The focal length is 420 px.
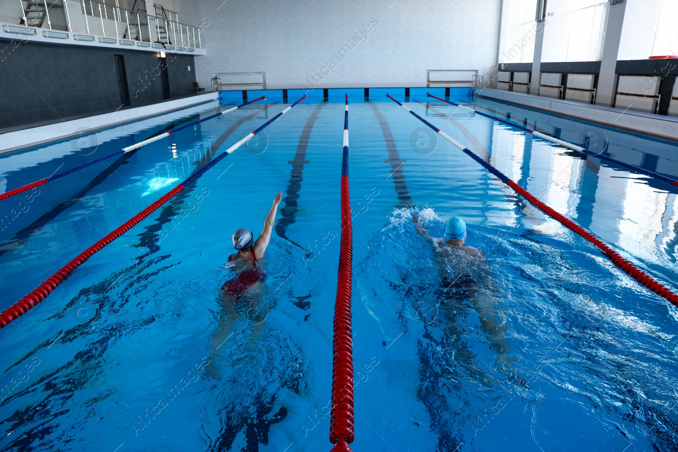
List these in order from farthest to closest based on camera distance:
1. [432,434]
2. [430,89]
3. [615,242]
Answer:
[430,89] → [615,242] → [432,434]

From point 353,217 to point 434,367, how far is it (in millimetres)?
2192

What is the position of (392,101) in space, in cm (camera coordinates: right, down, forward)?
(200, -466, 1595)

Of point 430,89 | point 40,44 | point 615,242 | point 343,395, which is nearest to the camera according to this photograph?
point 343,395

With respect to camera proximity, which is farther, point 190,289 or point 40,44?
point 40,44

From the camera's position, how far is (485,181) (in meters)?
5.50

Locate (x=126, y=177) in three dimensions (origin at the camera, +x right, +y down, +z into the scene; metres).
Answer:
(-3.02, -0.69, 6.04)

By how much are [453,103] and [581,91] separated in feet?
15.2

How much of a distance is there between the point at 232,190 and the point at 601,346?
14.0 ft

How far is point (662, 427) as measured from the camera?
1.80 metres

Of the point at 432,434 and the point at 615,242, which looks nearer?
the point at 432,434

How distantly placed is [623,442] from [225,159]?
632 centimetres

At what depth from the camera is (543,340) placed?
2.43 meters

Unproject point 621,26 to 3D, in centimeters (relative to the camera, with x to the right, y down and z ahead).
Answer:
(642, -453, 966)

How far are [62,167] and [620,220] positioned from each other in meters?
7.31

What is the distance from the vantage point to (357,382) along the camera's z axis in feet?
7.34

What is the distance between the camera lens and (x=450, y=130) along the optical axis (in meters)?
9.22

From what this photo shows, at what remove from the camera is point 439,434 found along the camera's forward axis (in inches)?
74.6

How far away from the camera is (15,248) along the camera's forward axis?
375 cm

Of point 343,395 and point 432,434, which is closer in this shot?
point 343,395

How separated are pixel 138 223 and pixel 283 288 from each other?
1925 millimetres

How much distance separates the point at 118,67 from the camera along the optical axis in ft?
42.6

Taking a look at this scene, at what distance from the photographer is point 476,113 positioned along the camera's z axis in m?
12.1
